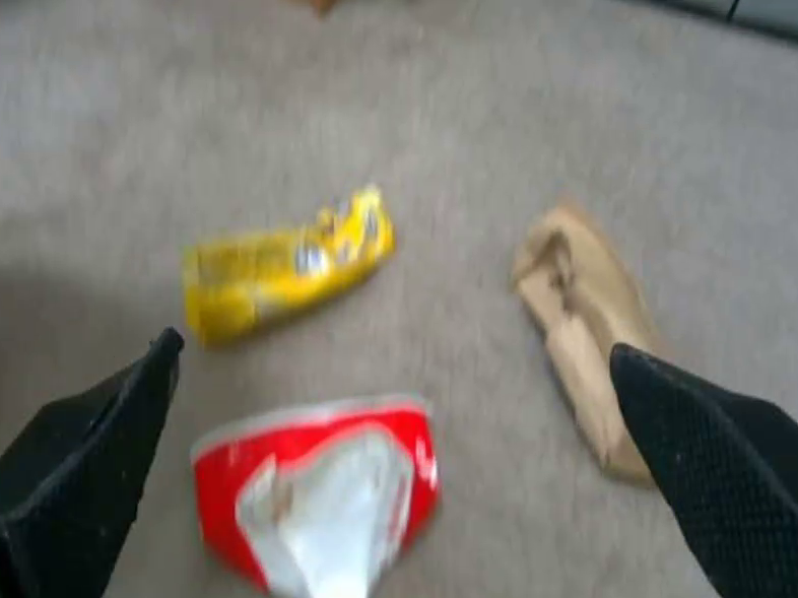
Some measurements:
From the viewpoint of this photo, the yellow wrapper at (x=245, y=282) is 35.9cm away.
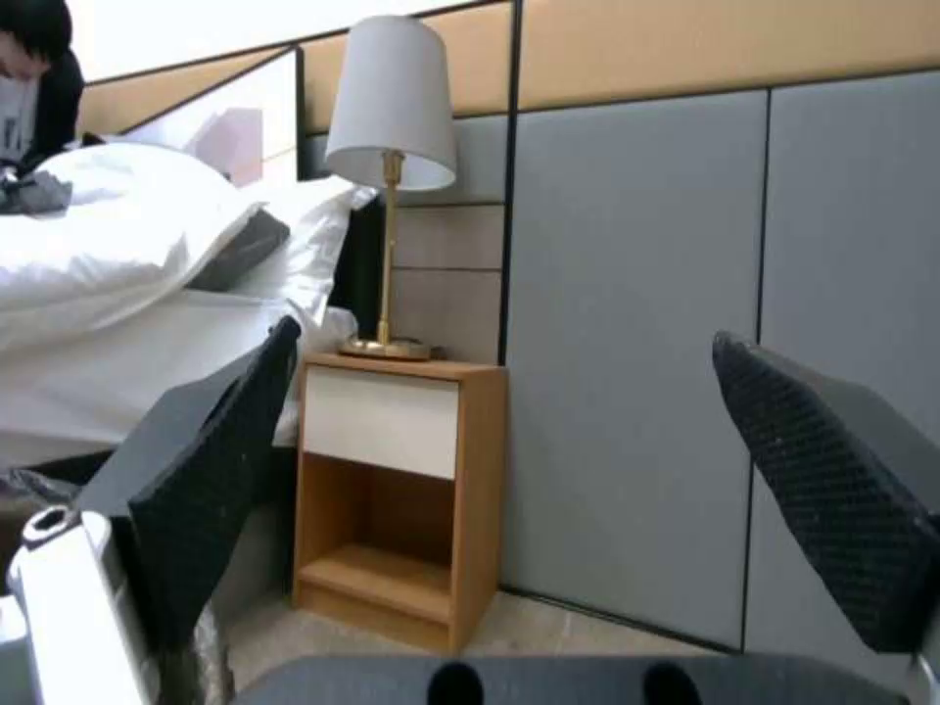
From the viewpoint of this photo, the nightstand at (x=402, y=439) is 95.4cm away.
